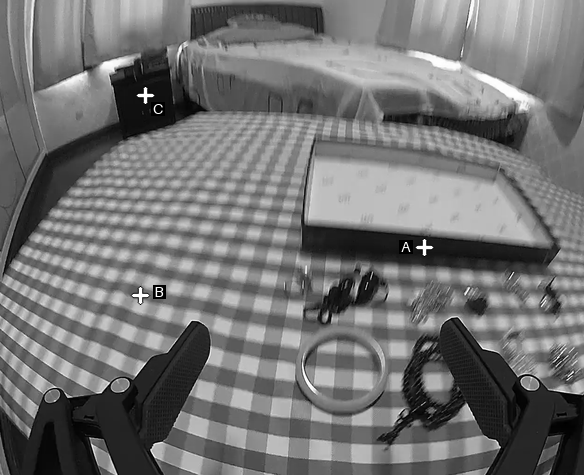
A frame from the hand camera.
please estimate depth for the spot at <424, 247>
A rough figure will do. 264 millimetres.
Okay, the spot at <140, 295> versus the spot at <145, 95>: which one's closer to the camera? The spot at <140, 295>.
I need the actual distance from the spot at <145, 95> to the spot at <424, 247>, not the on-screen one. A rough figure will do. 2150 millimetres.
